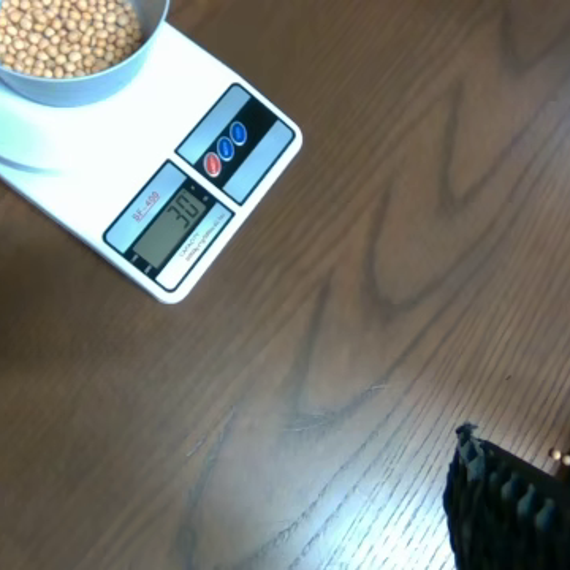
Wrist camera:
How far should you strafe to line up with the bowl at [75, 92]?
Left: 7.3 centimetres
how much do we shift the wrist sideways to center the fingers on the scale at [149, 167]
Left: 3.8 centimetres
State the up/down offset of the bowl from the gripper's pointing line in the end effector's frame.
Up: 4.4 centimetres
